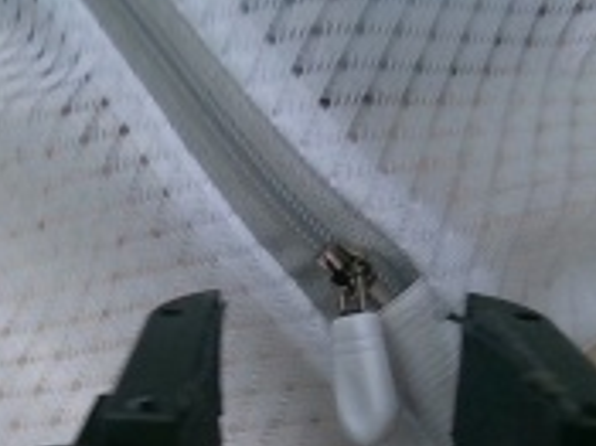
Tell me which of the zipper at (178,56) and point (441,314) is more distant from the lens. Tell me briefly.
Probably the zipper at (178,56).
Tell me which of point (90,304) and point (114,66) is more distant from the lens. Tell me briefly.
Probably point (114,66).
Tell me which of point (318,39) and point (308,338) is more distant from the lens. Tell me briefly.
Probably point (318,39).
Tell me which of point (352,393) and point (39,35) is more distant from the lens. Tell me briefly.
Probably point (39,35).
